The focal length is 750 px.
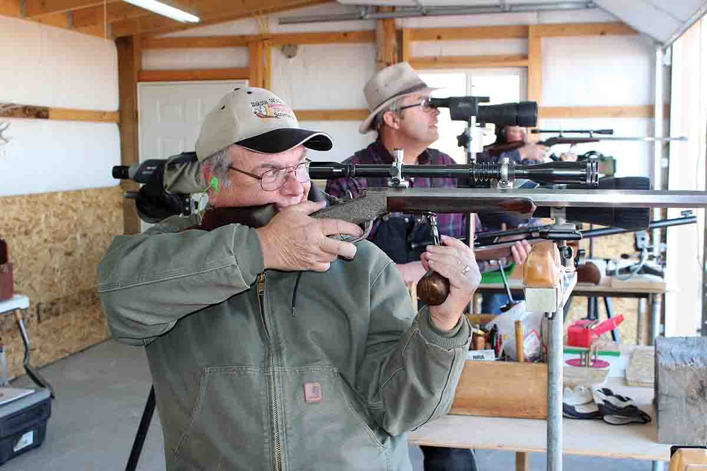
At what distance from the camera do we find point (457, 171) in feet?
5.20

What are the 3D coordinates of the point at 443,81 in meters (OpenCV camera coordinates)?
(1.02, -1.76, 8.58)

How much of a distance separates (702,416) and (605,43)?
6915mm

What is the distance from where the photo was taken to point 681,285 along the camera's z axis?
254 inches

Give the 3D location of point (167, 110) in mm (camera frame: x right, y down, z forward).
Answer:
(-2242, -1505, 9047)

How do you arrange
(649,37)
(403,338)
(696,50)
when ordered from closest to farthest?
(403,338) < (696,50) < (649,37)

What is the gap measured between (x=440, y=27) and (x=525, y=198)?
7.42m

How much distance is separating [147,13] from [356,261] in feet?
23.1

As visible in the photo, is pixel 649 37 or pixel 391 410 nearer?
pixel 391 410

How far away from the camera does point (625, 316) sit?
22.9ft

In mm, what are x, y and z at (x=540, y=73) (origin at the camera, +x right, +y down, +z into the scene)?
(2053, -1775, 8258)

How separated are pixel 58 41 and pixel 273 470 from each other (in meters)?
6.80

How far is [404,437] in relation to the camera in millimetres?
1777

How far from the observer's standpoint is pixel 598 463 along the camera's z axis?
409cm

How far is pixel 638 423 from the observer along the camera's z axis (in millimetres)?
2211

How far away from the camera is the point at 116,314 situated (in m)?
1.59

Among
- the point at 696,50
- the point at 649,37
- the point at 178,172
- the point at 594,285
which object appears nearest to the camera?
the point at 178,172

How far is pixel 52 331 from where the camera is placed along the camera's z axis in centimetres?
653

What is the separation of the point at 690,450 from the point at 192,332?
104 cm

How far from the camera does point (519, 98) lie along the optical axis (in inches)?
333

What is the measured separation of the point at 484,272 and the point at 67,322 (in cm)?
425

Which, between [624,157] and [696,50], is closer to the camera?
[696,50]

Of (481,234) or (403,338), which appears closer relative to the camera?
(403,338)
